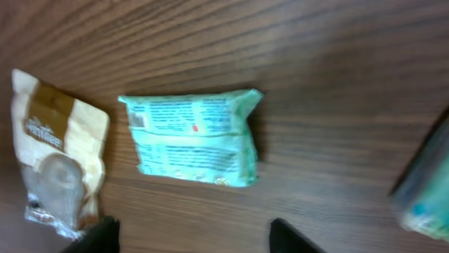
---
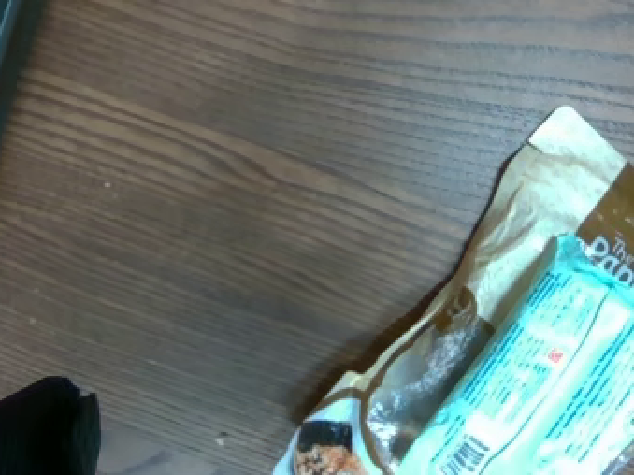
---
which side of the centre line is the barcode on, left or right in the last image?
right
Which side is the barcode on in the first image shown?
left
